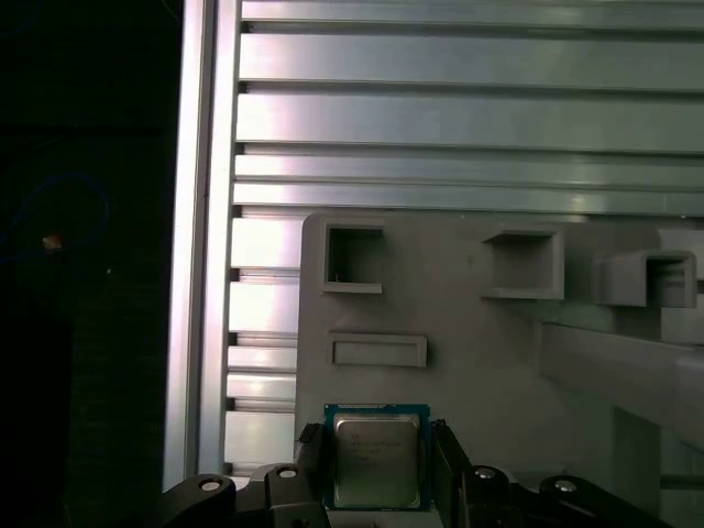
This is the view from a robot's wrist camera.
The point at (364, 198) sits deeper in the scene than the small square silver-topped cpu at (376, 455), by 5.0 in.
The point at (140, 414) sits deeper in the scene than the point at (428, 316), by 33.0 in.
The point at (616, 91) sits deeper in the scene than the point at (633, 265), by 1.8 in.
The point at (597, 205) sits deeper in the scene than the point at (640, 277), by 1.9 in.
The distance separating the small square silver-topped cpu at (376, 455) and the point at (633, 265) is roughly 6.9 in.
